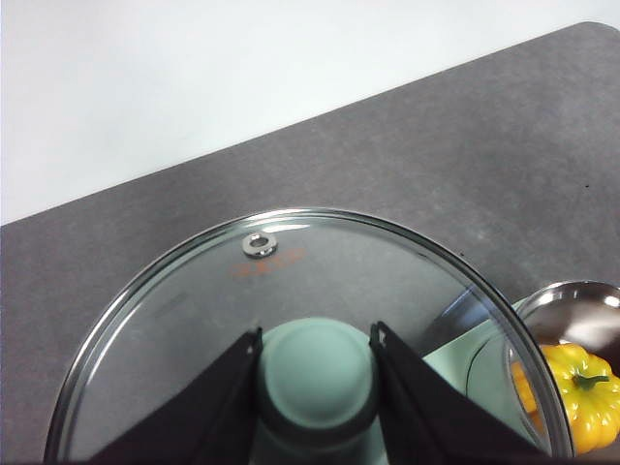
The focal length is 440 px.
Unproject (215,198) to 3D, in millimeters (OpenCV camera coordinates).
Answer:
(-127, -44, 550)

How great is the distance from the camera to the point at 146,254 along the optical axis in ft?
1.64

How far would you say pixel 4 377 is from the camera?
1.363 ft

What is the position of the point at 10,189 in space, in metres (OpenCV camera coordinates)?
(-0.337, -0.048, 0.484)

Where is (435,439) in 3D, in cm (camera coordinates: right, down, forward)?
(1.9, 3.3, 7.1)

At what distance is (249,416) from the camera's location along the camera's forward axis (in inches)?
4.01

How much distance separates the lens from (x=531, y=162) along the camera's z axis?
617mm

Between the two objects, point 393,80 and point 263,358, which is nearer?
point 263,358

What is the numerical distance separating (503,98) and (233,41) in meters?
0.43

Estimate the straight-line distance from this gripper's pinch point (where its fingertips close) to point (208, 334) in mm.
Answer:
48

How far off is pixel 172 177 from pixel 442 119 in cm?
39.5

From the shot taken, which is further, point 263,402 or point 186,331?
point 186,331

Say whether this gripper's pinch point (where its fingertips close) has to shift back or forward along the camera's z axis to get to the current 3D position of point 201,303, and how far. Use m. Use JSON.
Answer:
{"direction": "forward", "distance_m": 0.032}

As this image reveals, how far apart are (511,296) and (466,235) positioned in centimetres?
8.8

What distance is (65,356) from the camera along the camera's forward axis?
0.43 m

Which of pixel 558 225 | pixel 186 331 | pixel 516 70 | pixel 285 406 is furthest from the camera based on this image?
pixel 516 70

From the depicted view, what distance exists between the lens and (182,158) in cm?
57.8

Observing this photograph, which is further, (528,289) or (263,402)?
(528,289)

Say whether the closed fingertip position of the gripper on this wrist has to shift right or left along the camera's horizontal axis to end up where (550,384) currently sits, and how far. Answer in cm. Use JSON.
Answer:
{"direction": "right", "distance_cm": 7.5}

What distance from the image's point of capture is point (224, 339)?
5.95 inches

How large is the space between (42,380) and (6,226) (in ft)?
0.66

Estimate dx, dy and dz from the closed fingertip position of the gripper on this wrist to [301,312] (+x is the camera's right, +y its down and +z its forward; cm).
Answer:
(-0.7, 0.0, 3.9)

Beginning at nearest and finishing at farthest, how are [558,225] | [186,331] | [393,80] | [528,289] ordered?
[186,331]
[528,289]
[558,225]
[393,80]

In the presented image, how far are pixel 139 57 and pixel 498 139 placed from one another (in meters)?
0.48

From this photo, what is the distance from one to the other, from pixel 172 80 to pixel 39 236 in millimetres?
234

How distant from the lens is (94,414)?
0.13 m

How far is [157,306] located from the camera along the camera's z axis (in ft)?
0.50
